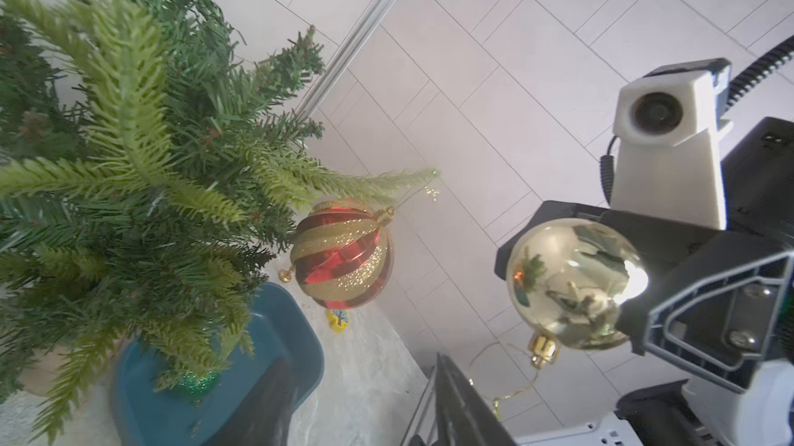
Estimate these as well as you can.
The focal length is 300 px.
For the TCP to aim directly at the gold ball at [576, 271], the required in-plane correction is 8.9 cm to the right and 0.1 cm up.
In camera coordinates, the gold ball at [576, 271] has a depth of 12.9 cm.
